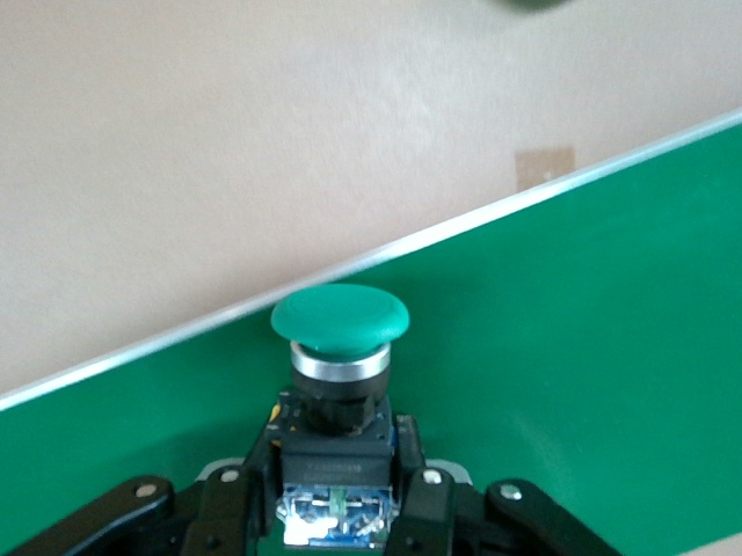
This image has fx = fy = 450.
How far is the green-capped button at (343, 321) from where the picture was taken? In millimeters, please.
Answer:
122 millimeters
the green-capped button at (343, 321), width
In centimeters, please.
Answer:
3.8 centimeters
